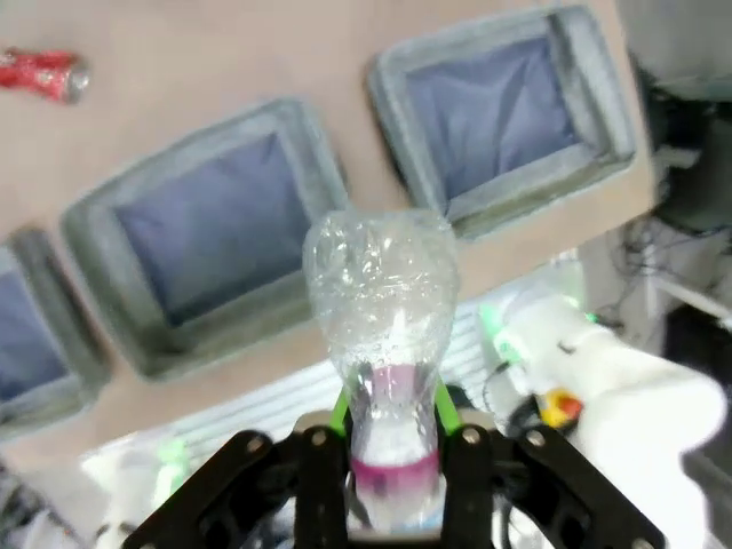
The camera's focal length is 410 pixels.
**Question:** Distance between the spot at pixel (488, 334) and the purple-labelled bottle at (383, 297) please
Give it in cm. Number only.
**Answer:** 67.3

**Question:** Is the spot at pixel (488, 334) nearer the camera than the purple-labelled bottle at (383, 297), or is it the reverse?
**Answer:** purple-labelled bottle at (383, 297)

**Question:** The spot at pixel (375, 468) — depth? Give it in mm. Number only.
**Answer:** 108

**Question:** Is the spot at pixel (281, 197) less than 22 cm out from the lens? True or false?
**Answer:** False

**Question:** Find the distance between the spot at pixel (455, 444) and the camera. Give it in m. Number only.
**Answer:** 0.103

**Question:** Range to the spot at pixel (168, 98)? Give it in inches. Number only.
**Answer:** 15.3

